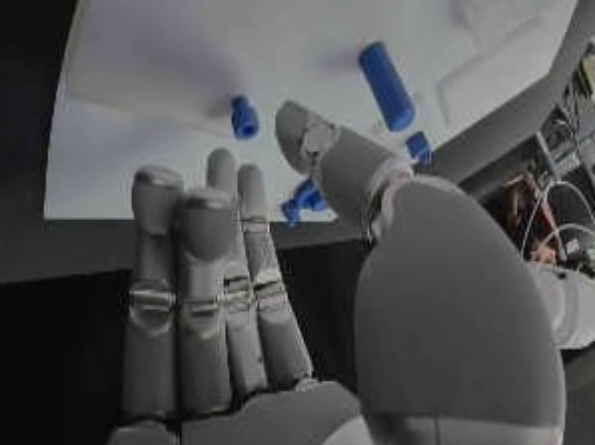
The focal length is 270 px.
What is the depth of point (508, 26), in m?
0.16
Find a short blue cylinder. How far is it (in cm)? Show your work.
Location: (384, 80)
Opposite edges: (366, 47), (405, 126)
Size in pixels = sqrt((405 - 366)^2 + (126 - 47)^2) = 88 px
True size: about 4.1 cm
Depth = focal length * true size / size in pixels = 270 * 4.1 / 88 = 12.6 cm
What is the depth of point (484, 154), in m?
0.54
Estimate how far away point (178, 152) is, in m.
0.15
